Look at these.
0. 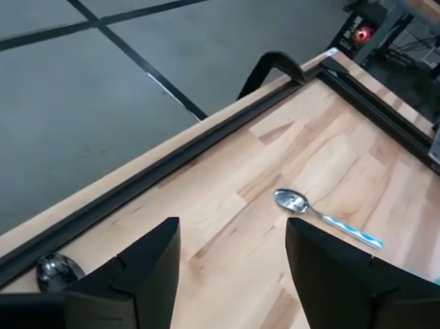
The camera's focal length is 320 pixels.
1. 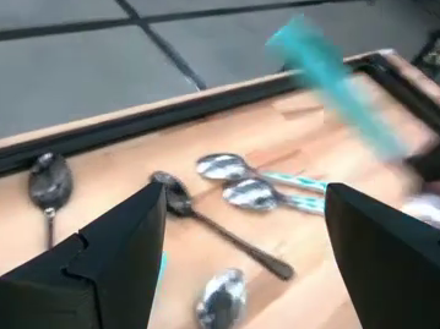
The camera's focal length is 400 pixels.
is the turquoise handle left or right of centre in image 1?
right
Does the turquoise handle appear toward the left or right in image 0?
right
